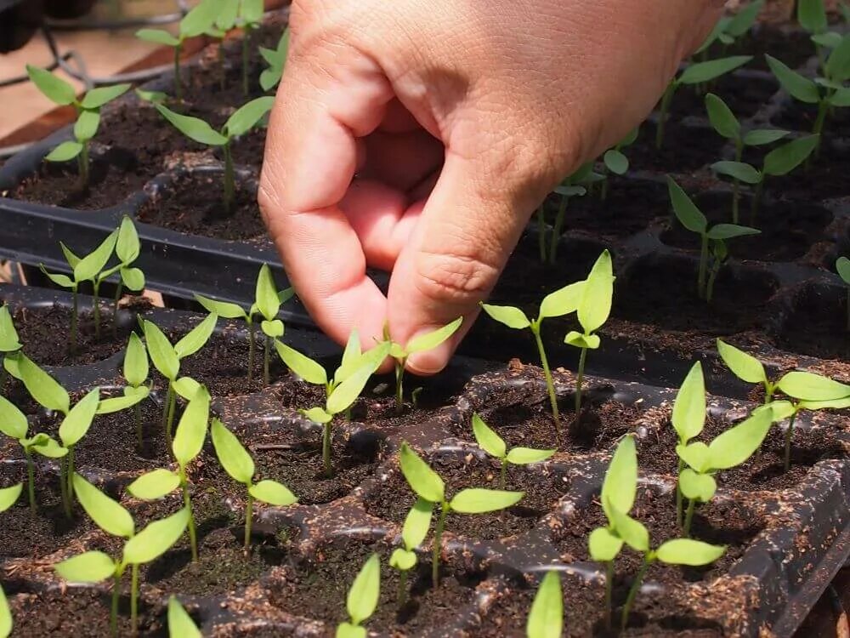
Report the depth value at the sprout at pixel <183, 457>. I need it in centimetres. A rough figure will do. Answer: 43 cm
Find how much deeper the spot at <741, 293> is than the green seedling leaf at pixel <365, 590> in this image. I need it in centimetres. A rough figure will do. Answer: 16 cm
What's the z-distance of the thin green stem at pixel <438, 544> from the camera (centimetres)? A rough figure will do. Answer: 43 cm
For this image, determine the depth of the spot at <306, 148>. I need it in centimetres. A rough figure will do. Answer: 48 cm
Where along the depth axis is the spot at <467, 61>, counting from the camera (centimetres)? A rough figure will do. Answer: 45 cm
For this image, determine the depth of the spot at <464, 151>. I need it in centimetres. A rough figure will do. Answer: 46 cm
